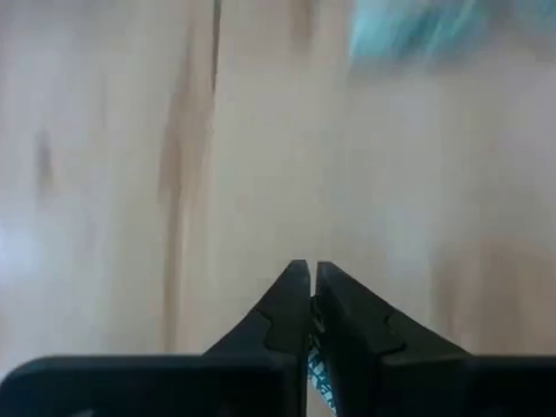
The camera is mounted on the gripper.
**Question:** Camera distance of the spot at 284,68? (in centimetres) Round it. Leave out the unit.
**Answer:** 16

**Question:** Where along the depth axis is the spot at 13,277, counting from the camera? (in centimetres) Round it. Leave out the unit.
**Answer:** 17

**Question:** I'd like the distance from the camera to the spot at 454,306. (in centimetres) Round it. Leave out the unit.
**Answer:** 13

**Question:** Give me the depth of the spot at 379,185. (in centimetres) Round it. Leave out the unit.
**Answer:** 14

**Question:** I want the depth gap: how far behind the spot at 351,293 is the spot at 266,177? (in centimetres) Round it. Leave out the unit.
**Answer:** 7

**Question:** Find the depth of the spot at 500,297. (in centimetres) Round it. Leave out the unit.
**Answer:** 13

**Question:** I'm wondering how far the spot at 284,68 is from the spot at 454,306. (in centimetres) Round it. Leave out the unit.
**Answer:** 11

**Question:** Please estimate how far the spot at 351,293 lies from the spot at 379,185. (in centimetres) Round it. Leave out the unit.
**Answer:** 7

